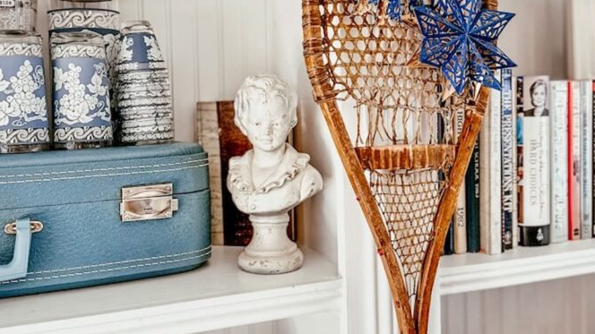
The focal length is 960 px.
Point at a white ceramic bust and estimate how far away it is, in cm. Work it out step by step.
Location: (270, 175)
Edge pixels: (266, 75), (273, 271)
Span in the image = √((273 − 266)² + (271 − 75)²) = 196 px
Physical span ≈ 25.7 cm
Depth = focal length × physical span / span in the image = 960 × 25.7 / 196 = 125.9 cm
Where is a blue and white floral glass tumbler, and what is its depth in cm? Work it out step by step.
Location: (15, 93)
Edge pixels: (12, 30), (18, 150)
Span in the image = √((18 − 12)² + (150 − 30)²) = 120 px
Physical span ≈ 14.8 cm
Depth = focal length × physical span / span in the image = 960 × 14.8 / 120 = 118.4 cm
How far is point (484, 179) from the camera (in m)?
1.39
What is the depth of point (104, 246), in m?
1.19
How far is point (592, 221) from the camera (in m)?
1.46
